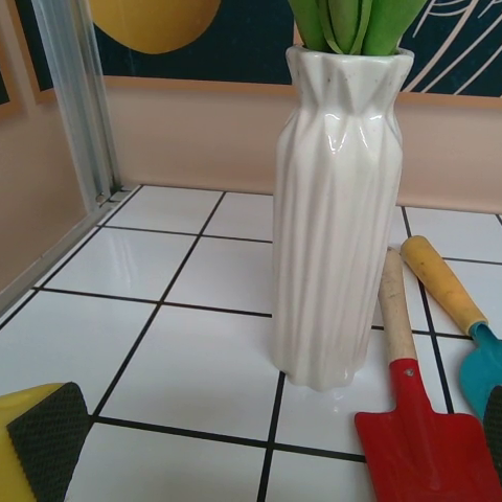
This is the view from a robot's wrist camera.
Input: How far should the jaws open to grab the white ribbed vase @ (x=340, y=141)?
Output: ~5.5 centimeters
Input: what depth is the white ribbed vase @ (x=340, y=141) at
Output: ~16.5 centimeters
